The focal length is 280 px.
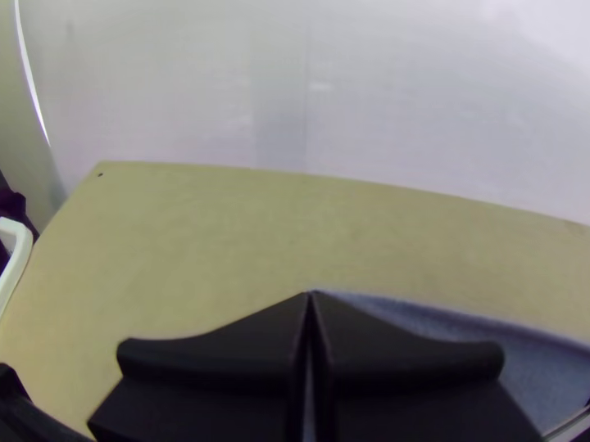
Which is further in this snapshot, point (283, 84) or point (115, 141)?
point (115, 141)

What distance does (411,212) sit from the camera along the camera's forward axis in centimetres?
22.8

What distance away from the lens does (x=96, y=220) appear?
0.219 meters

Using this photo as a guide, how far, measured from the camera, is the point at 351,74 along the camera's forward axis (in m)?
0.295

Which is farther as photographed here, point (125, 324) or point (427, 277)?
point (427, 277)

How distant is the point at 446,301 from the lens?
166 millimetres

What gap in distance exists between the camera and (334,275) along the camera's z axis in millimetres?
184

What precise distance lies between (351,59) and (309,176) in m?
0.155

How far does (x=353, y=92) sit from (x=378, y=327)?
0.312 metres

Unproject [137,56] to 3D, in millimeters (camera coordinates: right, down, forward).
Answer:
(-227, -234, 305)

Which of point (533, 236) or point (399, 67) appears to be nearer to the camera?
point (533, 236)

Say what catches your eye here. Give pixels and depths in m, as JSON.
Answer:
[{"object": "shirt", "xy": [460, 331], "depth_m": 0.150}]

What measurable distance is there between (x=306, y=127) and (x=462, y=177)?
0.235m

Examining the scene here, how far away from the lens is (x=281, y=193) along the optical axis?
0.795ft

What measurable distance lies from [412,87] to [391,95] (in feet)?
0.093

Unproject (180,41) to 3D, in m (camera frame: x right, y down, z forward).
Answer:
(-0.150, -0.231, 0.289)

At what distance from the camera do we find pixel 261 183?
0.824ft

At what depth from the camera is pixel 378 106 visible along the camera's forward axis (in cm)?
31.7
